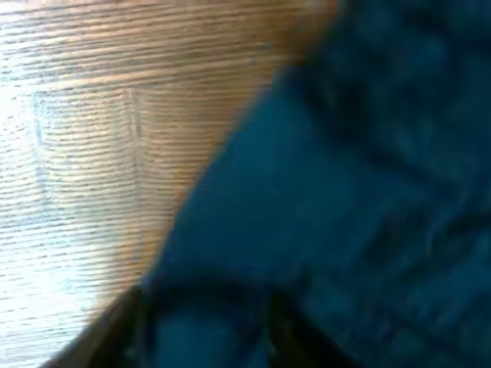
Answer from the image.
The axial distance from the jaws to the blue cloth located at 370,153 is 0.052 m.
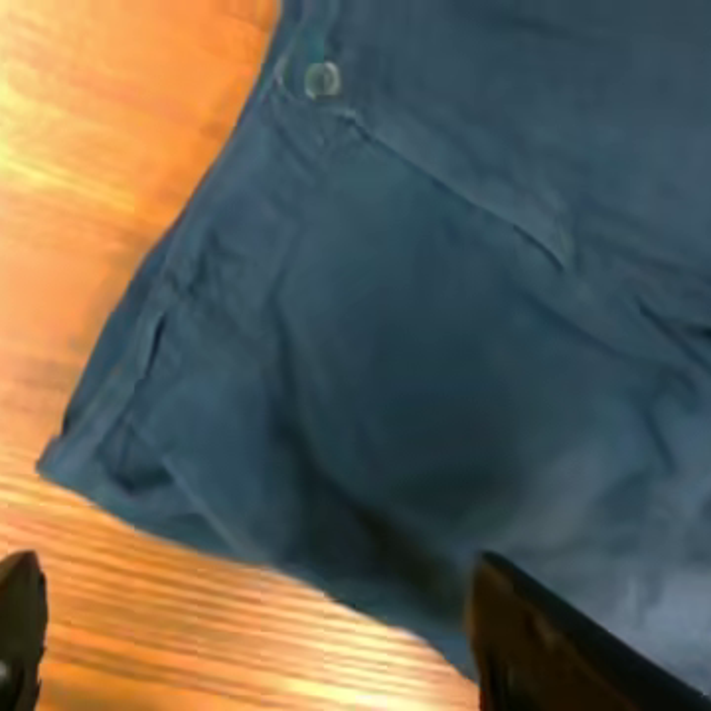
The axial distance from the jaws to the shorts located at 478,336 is 0.237 m.
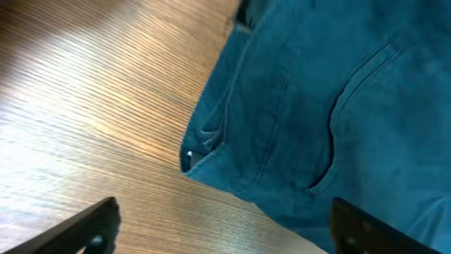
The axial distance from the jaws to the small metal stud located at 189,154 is 0.089 m.
